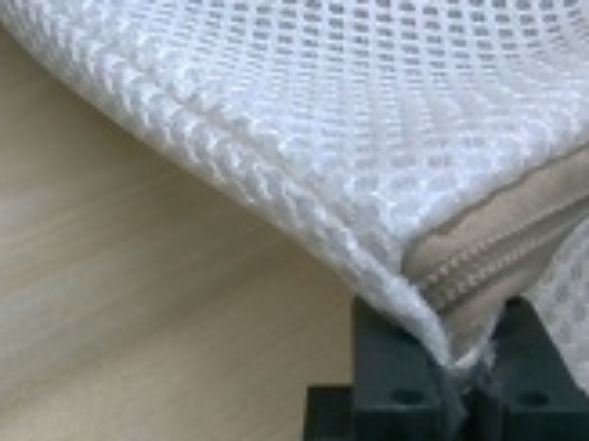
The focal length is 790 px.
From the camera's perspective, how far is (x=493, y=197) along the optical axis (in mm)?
91

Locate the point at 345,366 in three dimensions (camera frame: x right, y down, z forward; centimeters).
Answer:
(1.1, 3.1, 16.2)

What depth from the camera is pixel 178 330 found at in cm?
16.6

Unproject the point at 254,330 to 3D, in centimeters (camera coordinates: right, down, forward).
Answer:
(-0.8, 2.4, 16.7)

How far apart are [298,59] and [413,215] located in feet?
0.187

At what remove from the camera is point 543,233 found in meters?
0.098

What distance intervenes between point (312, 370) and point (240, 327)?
0.72 inches

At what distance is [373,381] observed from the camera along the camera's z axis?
0.081 m

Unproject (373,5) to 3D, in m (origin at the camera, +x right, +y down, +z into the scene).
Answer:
(0.015, -0.040, 0.149)

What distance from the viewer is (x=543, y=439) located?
7.2 centimetres

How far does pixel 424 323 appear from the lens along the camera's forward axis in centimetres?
8.9

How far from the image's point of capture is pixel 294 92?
124 millimetres

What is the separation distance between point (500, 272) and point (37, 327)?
4.10 inches

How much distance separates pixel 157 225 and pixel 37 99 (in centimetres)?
5.2

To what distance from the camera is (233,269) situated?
178 mm

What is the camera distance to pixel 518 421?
72mm

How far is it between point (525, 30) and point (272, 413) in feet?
0.283
